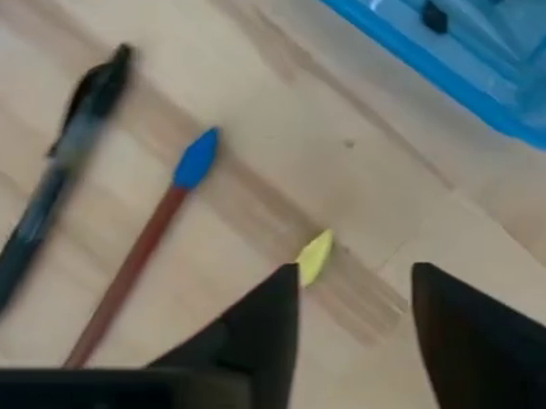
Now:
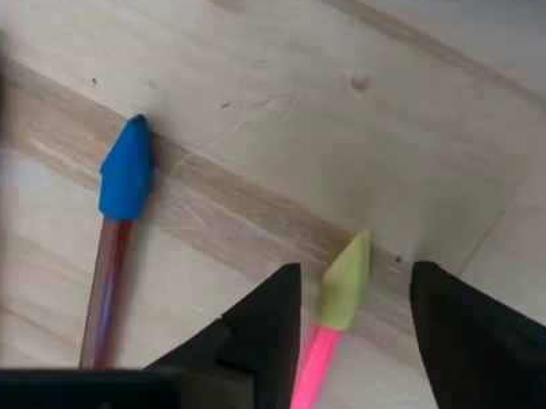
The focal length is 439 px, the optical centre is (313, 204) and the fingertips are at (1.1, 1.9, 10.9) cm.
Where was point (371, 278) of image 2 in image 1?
[330, 257]
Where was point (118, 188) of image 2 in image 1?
[190, 167]
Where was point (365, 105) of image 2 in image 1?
[349, 156]
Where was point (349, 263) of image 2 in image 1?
[322, 242]
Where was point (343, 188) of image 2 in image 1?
[324, 200]
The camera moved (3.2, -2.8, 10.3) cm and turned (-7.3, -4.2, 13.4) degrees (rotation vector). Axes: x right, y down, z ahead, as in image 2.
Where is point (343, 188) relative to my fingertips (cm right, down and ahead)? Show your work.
Same point in image 1: (324, 200)
Lens distortion: small
With the camera's turn undone = (324, 200) rotated by (7.3, 4.2, -13.4) degrees = (348, 138)
Parallax in y = 138 - 188 = -50 px
Pixels from centre = 138 - 204 = -66 px
Depth = (focal length × move down - pixels from centre × move ahead) / parallax = (439 × (-2.8) - (-66) × 10.3) / (-50) = (-1229.2 - (-679.8)) / (-50) = -549.4 / (-50) = 11.0 cm
Right of the camera = (x - centre x) × depth / focal length = (343 - 313) × 11.0 / 439 = 0.8 cm
Down from the camera = (y - centre y) × depth / focal length = (188 - 204) × 11.0 / 439 = -0.4 cm
From the fingertips = (right, down, depth) - fingertips = (0.8, -0.4, 11.0) - (1.1, 1.9, 10.9) = (-0.3, -2.3, 0.1) cm
Would closing now pinch that exact spot? no
